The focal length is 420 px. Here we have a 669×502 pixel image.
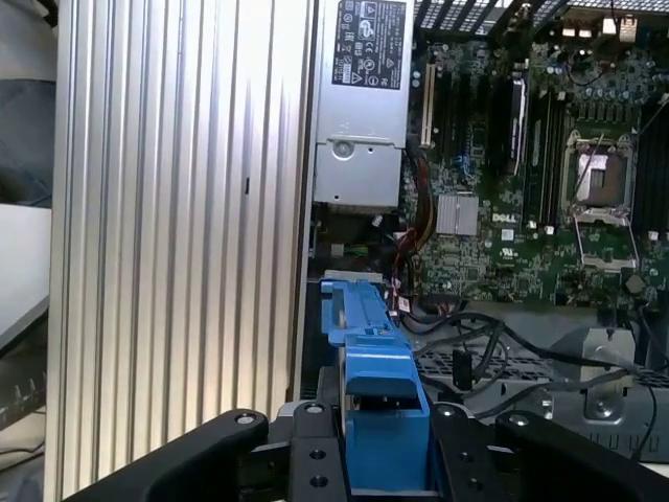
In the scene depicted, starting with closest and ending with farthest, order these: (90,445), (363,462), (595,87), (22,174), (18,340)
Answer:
(363,462) → (595,87) → (90,445) → (18,340) → (22,174)

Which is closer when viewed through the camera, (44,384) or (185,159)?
(185,159)

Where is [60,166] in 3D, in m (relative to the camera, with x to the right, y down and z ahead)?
(-0.331, -0.109, 0.494)

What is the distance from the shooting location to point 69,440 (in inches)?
19.43

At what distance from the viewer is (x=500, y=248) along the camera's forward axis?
464 mm

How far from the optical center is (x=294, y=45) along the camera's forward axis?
0.48 m

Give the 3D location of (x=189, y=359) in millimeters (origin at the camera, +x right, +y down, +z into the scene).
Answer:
(-173, 122, 494)

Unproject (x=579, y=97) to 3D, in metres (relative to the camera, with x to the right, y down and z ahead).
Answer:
(0.273, -0.177, 0.456)

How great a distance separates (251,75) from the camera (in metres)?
0.48

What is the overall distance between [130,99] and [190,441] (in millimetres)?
496

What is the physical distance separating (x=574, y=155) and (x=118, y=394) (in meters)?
0.60

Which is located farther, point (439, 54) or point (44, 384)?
point (44, 384)

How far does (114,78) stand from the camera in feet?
1.58

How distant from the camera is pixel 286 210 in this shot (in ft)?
1.63

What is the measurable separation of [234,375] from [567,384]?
35.8 centimetres

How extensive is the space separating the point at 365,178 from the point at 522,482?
23.9 cm

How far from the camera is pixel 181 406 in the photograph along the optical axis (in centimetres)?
49.6

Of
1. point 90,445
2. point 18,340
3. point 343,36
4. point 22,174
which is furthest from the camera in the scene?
point 22,174

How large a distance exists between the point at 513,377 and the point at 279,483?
1.154 feet

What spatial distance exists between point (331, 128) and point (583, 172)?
0.32m

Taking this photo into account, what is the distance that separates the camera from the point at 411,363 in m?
0.12

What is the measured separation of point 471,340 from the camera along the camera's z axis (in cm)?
47.7

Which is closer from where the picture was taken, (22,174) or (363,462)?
(363,462)
